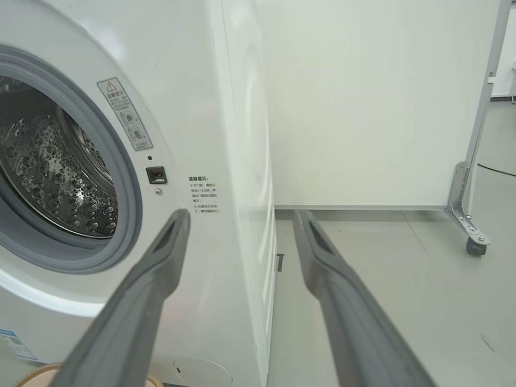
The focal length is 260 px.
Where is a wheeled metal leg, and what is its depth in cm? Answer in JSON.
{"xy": [478, 241], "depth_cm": 74.8}
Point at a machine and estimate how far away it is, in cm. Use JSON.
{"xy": [77, 108], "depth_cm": 30.2}
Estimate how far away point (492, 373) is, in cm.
48.5
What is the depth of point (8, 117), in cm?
43.7
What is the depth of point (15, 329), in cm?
56.1
